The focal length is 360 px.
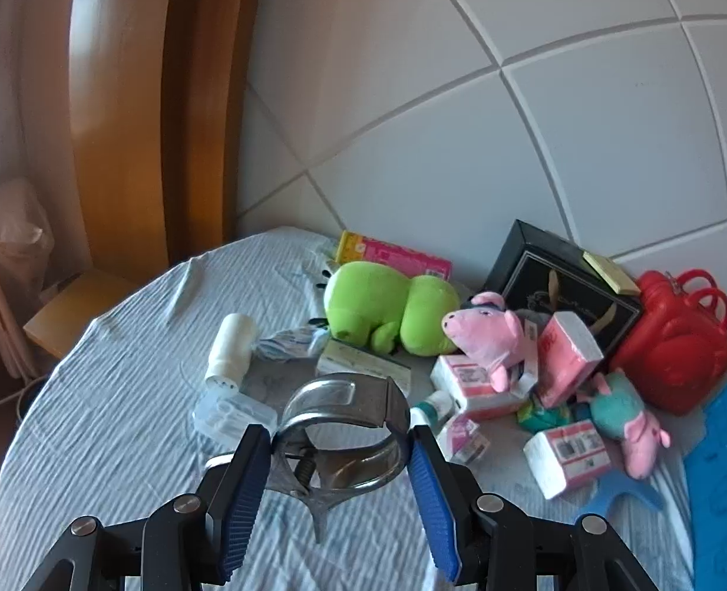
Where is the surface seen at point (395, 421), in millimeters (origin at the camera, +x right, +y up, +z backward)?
(10, -39, -109)

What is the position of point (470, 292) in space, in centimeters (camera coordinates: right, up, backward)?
(21.6, 0.9, -71.6)

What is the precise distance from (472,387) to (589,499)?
10.26 inches

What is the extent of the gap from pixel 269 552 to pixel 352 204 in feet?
2.053

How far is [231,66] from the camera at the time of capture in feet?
1.665

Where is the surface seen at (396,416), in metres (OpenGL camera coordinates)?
(0.011, -0.038, -0.111)

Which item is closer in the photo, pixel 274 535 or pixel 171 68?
pixel 274 535

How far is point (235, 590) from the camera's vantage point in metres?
0.242

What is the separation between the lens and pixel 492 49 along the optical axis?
1.615 ft

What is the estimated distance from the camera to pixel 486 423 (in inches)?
18.60

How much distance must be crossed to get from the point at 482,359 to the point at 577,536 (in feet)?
1.320

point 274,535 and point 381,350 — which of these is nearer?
point 274,535

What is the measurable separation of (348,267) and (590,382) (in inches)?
17.77

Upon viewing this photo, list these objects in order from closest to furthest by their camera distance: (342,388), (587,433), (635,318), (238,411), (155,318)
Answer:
(342,388) → (238,411) → (587,433) → (155,318) → (635,318)

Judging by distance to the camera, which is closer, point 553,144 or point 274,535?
point 274,535

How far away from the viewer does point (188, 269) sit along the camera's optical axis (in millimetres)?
573

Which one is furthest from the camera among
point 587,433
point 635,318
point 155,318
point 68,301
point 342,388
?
point 68,301

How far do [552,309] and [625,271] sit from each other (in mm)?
248

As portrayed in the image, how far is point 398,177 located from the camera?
671mm

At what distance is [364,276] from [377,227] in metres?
0.261

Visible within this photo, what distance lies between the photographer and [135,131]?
556mm

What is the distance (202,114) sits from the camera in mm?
563

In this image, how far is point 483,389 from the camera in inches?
17.73
